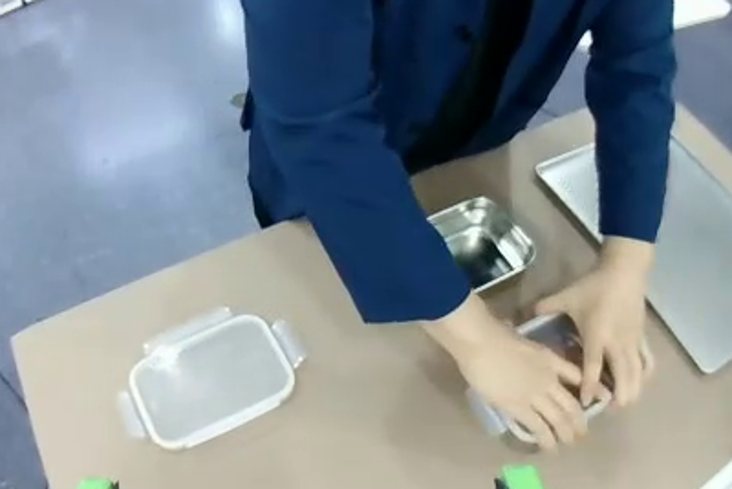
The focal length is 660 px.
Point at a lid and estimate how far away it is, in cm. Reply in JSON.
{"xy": [209, 380], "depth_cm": 79.6}
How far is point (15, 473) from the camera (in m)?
1.655
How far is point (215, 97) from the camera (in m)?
2.404
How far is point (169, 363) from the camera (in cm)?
81.0
